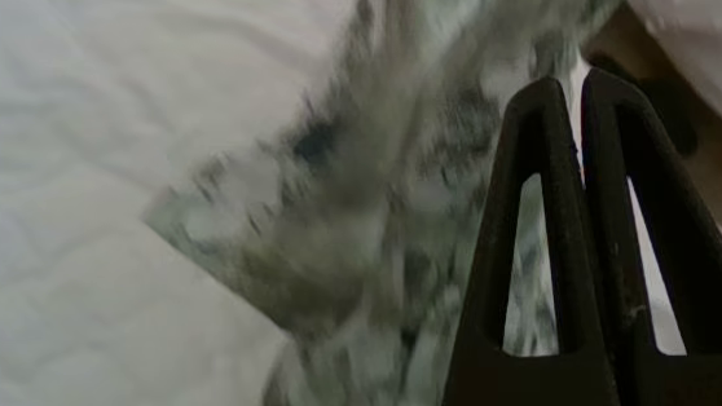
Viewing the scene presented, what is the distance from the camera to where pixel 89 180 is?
2.252 ft

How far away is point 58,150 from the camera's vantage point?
0.690m

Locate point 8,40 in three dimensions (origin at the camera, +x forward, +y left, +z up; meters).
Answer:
(0.715, 0.277, 0.131)

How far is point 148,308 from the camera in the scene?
65.7cm

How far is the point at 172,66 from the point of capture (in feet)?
2.432

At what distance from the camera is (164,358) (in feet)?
2.116

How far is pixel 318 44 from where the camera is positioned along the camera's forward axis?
784mm

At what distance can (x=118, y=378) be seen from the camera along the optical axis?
24.92 inches

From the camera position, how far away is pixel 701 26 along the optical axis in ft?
3.898

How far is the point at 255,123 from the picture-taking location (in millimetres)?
737
